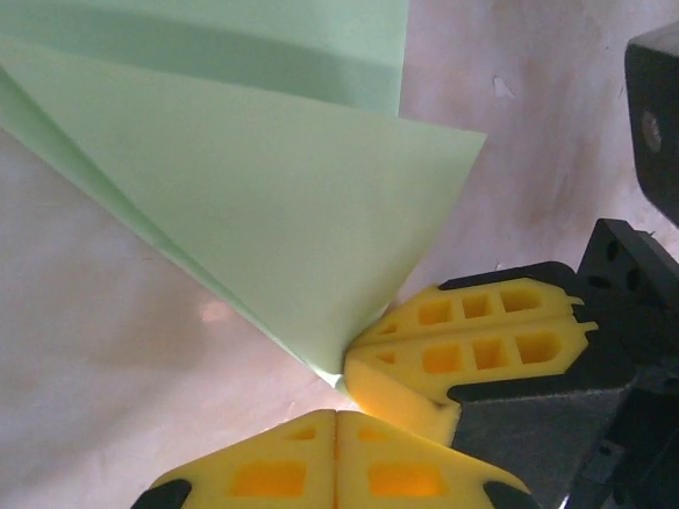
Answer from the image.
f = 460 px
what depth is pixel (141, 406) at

approx. 9.6 cm

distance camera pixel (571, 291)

approx. 12.4 cm

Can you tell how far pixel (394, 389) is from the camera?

approx. 11.6 cm

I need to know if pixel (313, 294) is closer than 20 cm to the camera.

yes

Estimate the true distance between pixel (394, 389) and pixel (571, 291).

approx. 5.5 cm

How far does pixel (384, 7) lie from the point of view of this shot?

approx. 11.5 cm

